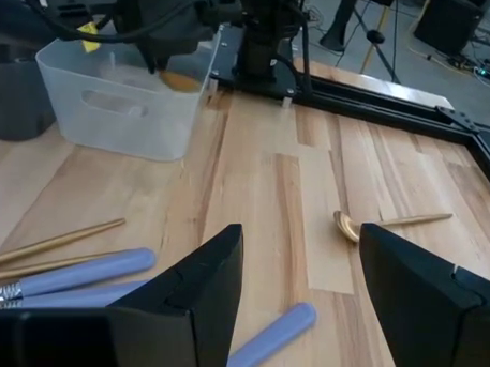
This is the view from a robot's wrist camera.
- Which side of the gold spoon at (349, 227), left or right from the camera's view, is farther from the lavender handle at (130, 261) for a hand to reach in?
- Right
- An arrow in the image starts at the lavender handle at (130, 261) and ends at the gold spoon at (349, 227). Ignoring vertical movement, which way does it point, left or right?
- Right
